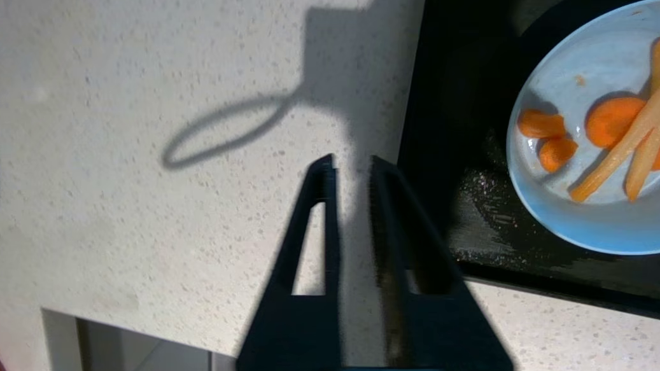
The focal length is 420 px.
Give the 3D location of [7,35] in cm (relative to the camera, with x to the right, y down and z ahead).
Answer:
(-24.6, -11.4, 30.6)

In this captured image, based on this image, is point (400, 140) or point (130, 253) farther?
point (130, 253)

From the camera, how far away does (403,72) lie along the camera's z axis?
0.870ft

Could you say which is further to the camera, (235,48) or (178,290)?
(178,290)

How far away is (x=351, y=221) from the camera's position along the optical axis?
0.983 ft

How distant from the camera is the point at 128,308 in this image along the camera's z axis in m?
0.365

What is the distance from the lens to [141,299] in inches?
14.15

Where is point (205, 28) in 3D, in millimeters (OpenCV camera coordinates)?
(-85, -106, 278)

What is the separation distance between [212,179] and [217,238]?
0.159 feet

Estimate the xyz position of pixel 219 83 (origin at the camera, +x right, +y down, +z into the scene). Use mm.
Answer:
(-78, -71, 288)

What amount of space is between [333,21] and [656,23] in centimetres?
17.2

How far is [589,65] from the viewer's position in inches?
9.30

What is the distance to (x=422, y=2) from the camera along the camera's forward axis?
0.250m

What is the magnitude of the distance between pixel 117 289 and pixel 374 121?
10.67 inches

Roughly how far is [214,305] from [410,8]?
272 mm

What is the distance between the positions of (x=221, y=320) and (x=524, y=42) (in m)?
0.305

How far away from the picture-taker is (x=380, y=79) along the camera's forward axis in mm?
269

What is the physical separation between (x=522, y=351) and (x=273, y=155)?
0.760ft

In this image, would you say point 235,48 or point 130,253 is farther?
point 130,253

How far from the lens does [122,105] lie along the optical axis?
1.007ft

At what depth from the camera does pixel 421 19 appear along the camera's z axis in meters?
0.253
